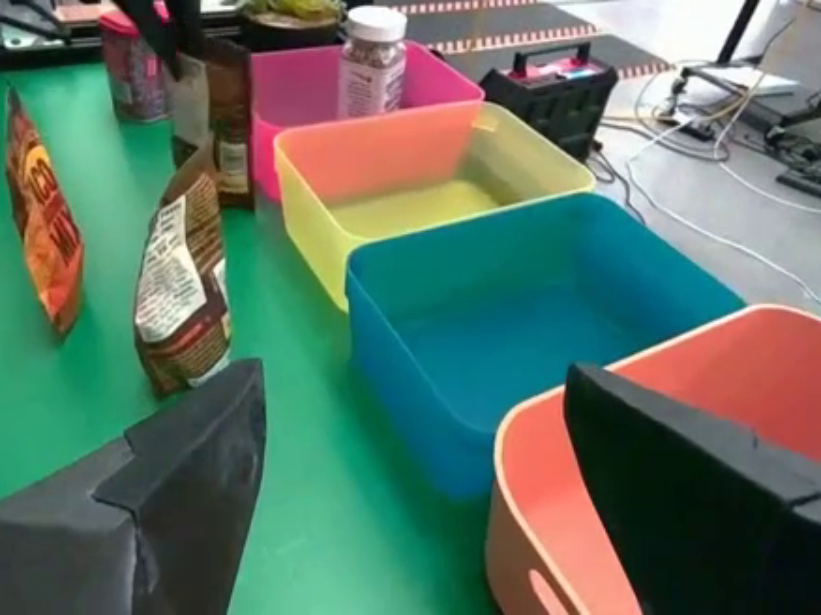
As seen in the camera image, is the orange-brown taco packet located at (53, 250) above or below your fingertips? Above
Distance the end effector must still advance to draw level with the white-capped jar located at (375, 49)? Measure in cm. 39.7 cm
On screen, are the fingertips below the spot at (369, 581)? No
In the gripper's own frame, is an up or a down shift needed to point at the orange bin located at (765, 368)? Down
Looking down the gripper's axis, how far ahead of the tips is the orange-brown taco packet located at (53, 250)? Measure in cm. 19.7 cm
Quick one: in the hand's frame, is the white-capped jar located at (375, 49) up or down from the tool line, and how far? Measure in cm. Up by 5.7 cm
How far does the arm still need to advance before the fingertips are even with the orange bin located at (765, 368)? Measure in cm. 17.3 cm
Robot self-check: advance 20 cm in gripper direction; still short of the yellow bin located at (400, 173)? Yes
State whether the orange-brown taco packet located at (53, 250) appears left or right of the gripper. Left
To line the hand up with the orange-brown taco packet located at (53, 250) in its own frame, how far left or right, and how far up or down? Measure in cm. Left by 16.9 cm / down by 3.8 cm
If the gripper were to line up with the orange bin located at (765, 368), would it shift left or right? Right
